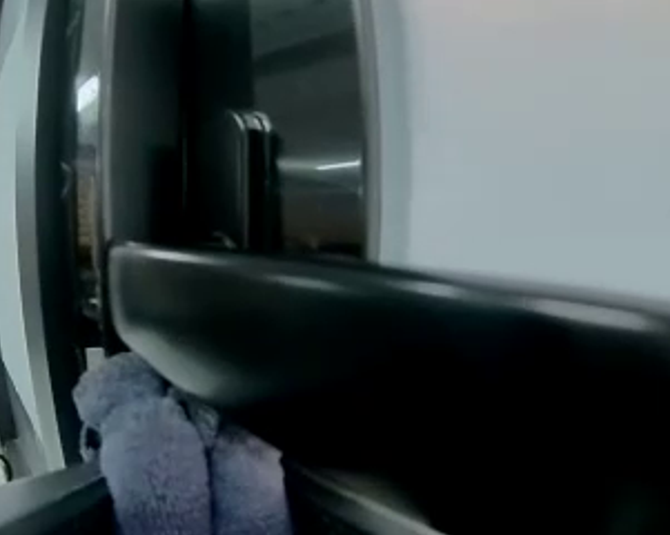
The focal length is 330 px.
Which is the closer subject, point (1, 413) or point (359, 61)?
point (359, 61)

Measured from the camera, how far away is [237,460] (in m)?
0.08

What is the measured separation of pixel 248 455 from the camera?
0.279 ft

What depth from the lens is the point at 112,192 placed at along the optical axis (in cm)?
9.8

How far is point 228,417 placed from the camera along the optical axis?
0.09 metres

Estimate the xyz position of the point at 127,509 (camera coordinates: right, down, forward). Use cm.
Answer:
(-4.7, 6.2, 6.1)

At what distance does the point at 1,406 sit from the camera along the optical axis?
1.03 metres

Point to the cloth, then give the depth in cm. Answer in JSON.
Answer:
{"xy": [181, 484], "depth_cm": 7.0}

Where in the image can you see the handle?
(461, 409)

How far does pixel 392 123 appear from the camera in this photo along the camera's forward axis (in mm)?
100

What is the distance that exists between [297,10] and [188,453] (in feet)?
0.44

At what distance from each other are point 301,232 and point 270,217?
0.039ft

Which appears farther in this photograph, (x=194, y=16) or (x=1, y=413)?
(x=1, y=413)

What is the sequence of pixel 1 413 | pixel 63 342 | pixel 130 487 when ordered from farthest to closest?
pixel 1 413, pixel 63 342, pixel 130 487

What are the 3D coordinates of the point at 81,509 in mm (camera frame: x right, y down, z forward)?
(-53, 56, 50)

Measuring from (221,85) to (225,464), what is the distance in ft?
0.41

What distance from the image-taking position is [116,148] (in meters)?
0.10

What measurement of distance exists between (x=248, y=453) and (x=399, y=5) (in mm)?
140

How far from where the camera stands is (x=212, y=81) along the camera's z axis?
11.0 cm
